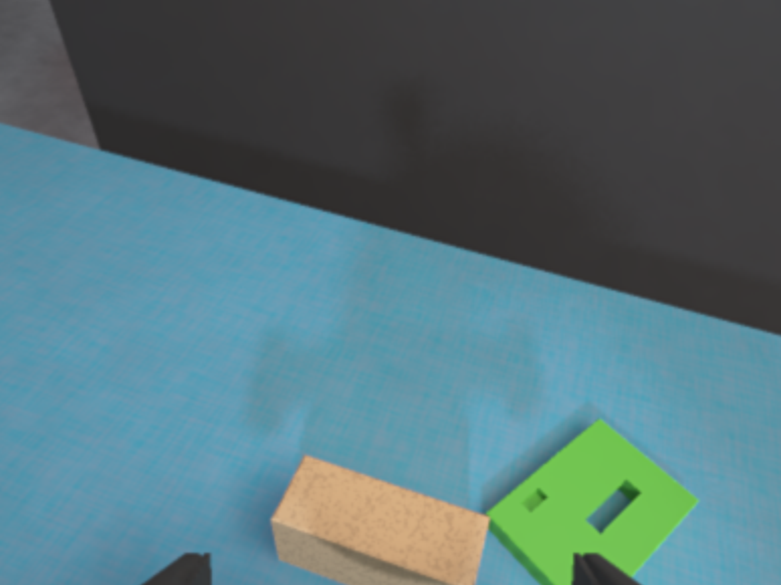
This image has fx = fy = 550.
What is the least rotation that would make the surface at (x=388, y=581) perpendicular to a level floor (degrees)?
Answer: 0
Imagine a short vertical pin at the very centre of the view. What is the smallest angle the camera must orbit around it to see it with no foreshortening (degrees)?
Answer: 42
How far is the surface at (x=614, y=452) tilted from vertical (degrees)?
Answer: 90
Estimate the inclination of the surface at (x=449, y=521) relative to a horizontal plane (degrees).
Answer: 0
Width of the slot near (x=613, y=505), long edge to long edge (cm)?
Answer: 0.7
